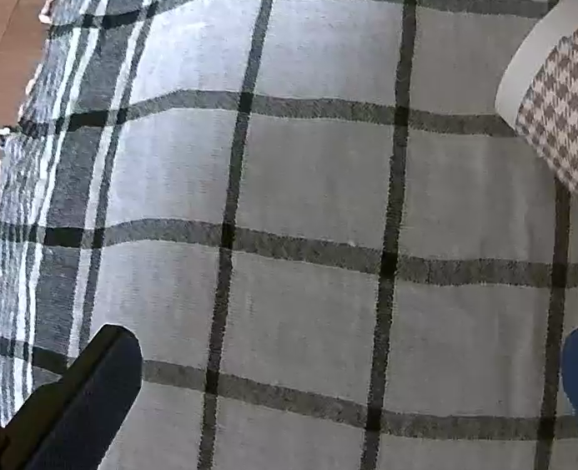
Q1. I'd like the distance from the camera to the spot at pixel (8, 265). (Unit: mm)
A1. About 215 millimetres from the camera.

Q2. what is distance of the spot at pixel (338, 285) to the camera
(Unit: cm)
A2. Depth: 17.5 centimetres.

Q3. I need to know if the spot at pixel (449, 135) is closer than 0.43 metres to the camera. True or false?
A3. True

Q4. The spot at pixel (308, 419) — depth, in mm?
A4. The camera is 170 millimetres from the spot at pixel (308, 419).

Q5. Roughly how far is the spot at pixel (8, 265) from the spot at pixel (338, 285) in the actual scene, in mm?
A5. About 154 millimetres.

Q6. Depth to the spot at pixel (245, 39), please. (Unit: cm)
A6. The camera is 20.1 centimetres from the spot at pixel (245, 39).

